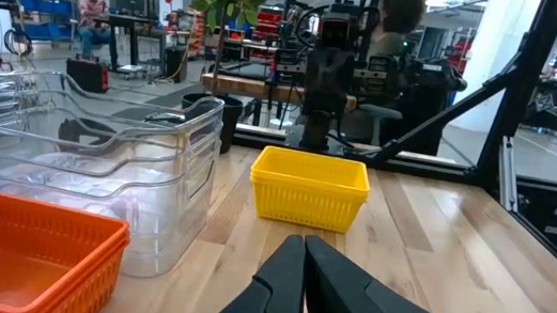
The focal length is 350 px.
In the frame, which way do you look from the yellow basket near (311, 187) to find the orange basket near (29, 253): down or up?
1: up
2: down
2
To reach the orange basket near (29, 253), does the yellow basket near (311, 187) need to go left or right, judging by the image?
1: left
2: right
1
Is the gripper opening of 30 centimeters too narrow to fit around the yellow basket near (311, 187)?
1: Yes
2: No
2
